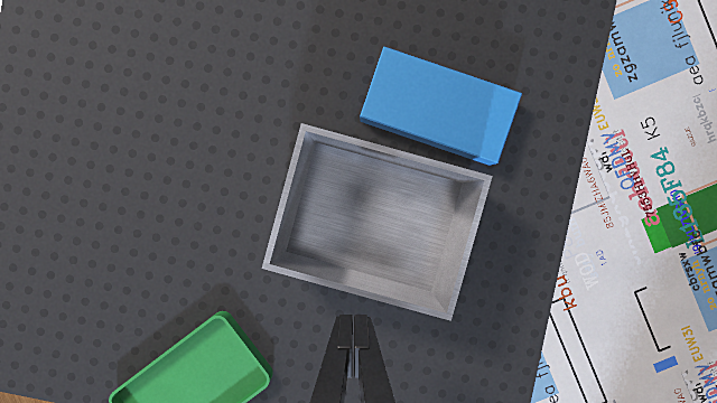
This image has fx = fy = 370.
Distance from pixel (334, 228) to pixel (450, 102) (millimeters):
115
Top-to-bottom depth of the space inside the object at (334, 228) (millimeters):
46
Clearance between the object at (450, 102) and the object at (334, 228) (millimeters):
14
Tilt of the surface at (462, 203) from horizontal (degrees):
89
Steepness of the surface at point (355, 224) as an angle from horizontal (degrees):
0
